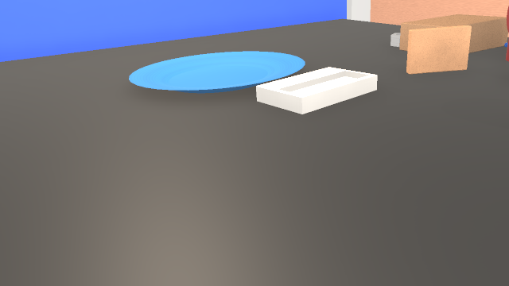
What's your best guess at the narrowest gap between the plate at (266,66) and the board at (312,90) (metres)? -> 0.008 metres.
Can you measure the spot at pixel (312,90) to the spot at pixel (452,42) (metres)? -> 0.190 metres.
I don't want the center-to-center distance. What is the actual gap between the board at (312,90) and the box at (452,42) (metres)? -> 0.076 metres.
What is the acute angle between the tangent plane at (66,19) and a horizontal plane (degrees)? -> 90°.
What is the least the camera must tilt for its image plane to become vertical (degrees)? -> 22°.
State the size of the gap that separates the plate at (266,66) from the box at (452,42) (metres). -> 0.119 metres.
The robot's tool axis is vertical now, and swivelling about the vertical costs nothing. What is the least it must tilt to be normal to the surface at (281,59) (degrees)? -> 11°.
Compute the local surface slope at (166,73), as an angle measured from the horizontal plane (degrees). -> 19°.
